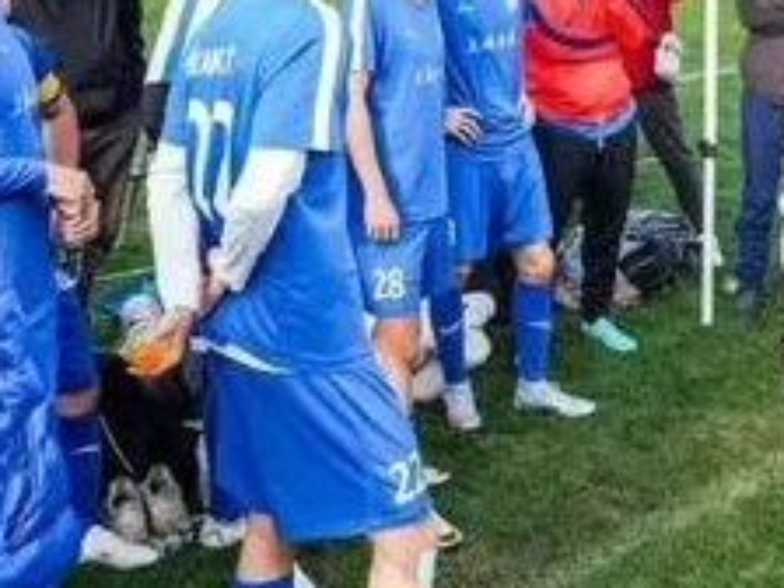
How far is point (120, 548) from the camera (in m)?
4.34
